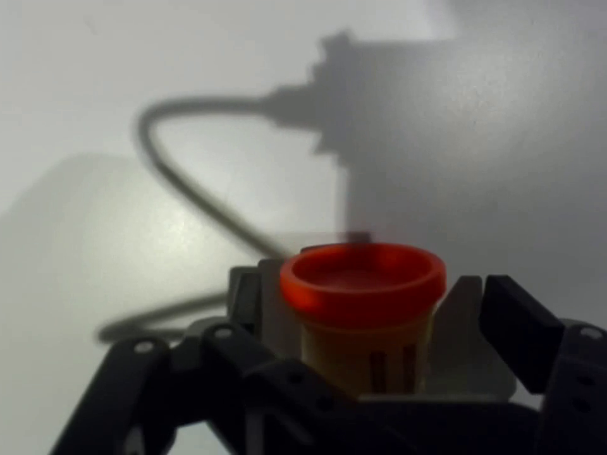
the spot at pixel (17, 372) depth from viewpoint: 0.181 m
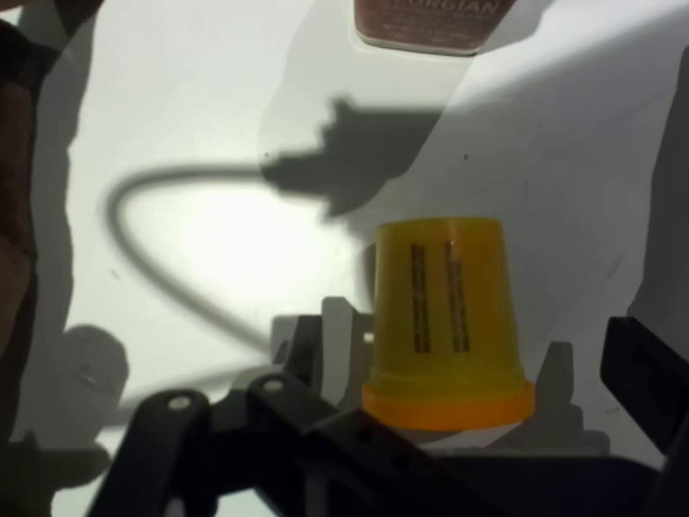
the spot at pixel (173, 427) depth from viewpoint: 0.101 m
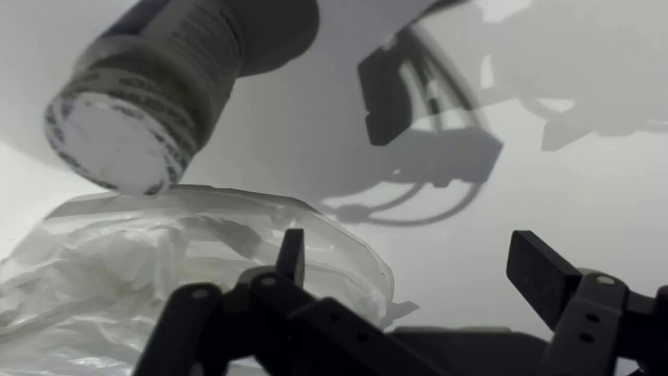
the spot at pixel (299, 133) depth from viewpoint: 0.224 m
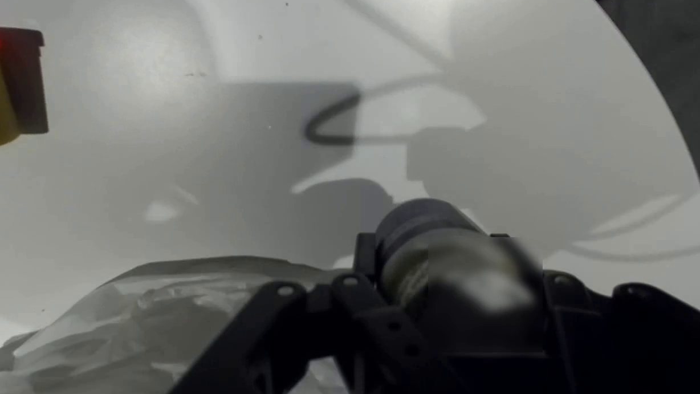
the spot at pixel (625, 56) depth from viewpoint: 0.260 m
